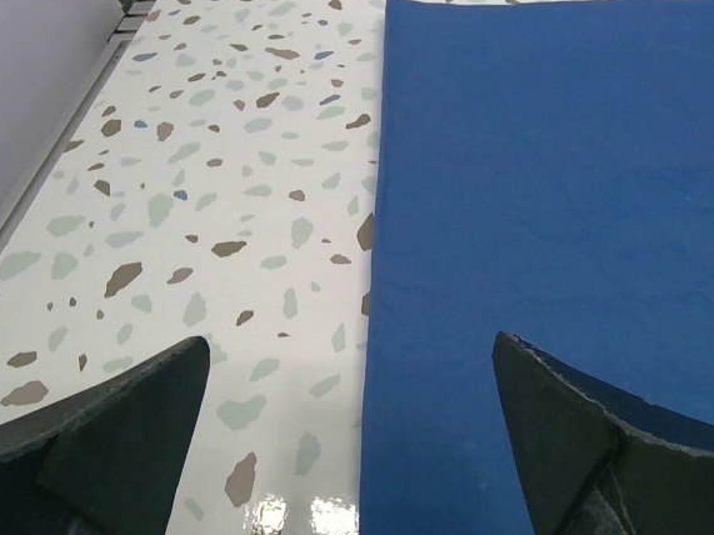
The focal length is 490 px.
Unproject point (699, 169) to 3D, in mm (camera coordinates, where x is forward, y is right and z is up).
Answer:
(269, 198, 57)

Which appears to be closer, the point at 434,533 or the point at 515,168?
the point at 434,533

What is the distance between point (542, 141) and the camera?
29.5cm

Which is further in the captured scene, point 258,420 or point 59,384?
point 59,384

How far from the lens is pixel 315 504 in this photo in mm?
194

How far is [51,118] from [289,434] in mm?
343

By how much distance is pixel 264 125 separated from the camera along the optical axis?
337 millimetres

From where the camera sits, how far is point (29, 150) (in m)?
0.374

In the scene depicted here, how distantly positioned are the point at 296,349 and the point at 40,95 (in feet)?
1.053

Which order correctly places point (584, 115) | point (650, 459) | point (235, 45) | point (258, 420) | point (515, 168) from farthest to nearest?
point (235, 45)
point (584, 115)
point (515, 168)
point (258, 420)
point (650, 459)

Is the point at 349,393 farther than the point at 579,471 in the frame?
Yes

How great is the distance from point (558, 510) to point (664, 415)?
3.2cm

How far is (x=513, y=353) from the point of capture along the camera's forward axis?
0.427 ft

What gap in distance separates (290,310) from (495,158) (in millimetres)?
153

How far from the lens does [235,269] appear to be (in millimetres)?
267

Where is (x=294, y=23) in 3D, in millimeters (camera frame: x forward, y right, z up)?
(413, -53, 207)

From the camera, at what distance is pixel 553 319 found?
226 millimetres

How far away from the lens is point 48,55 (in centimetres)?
40.0

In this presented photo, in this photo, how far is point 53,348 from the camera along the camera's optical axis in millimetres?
250

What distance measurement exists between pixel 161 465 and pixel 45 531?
0.041 m

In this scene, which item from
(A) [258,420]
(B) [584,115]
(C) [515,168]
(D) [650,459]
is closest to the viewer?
(D) [650,459]

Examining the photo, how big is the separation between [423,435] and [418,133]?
0.624ft

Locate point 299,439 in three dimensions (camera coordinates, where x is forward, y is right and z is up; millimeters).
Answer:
(210, -25, -74)
